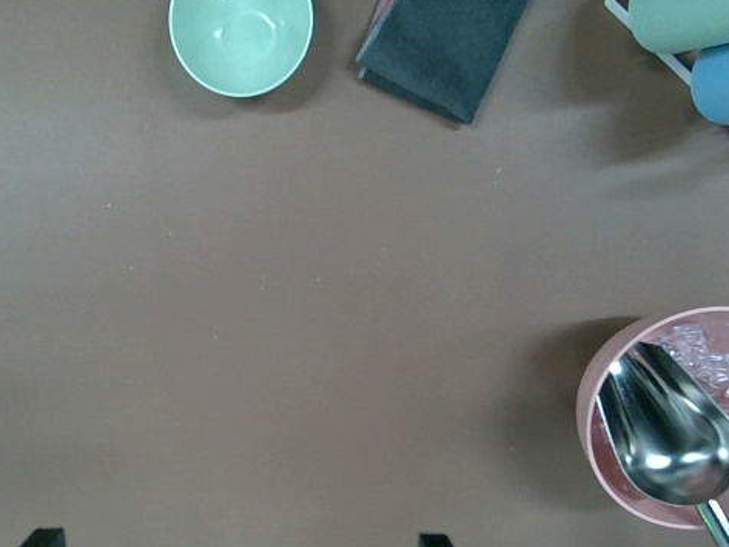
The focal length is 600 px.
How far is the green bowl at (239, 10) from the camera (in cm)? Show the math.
Actual size: about 12.4 cm
Edges: (170, 26), (312, 26)
Size in the image = 312 - 170 = 142 px
Depth = focal length * actual size / size in the image = 600 * 12.4 / 142 = 52.4 cm
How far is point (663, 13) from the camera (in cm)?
46.9
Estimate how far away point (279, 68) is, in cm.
53.1
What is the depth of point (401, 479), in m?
0.627
